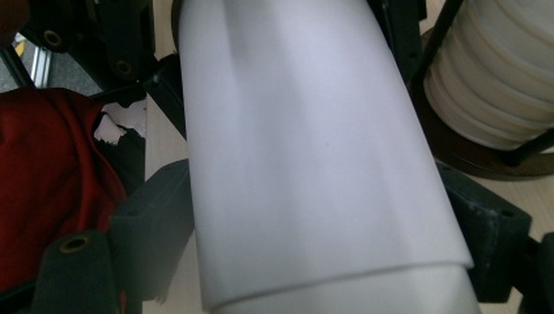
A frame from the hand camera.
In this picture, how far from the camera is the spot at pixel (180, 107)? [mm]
106 mm.
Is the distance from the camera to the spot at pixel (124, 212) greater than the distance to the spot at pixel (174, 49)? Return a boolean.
False
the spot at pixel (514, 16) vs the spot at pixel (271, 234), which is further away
The spot at pixel (514, 16).
